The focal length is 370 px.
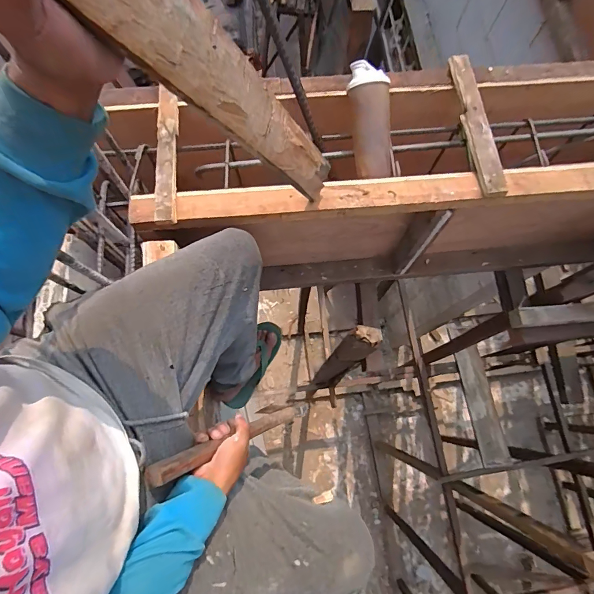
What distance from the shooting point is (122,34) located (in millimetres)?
218

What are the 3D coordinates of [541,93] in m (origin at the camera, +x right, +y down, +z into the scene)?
(0.535, -0.445, 0.814)

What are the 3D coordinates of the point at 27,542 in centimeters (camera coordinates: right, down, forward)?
(-19.4, 17.7, 26.9)

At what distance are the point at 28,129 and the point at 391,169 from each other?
677mm

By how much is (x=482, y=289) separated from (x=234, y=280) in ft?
6.377

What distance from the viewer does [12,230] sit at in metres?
0.289

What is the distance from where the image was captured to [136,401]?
50.3cm

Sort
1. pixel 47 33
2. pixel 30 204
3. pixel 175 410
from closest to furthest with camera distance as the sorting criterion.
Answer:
pixel 47 33 < pixel 30 204 < pixel 175 410

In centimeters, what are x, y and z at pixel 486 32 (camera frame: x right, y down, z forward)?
(96.4, -134.9, 189.7)

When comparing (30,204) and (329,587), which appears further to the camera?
(329,587)

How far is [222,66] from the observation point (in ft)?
0.982

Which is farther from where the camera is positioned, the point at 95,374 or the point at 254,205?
the point at 254,205

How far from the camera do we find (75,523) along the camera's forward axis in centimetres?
32.8

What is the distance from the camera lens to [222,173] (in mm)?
785

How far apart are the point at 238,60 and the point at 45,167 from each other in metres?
0.176

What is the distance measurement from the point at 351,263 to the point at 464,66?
510mm

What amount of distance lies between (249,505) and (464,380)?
1916 mm

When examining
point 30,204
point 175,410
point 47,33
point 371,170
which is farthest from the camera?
point 371,170

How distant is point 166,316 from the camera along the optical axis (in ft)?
1.792

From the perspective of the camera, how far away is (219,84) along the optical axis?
0.305m

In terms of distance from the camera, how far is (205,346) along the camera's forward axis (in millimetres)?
591

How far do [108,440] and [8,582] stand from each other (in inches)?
7.47

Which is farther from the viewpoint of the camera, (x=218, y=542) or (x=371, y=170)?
(x=371, y=170)
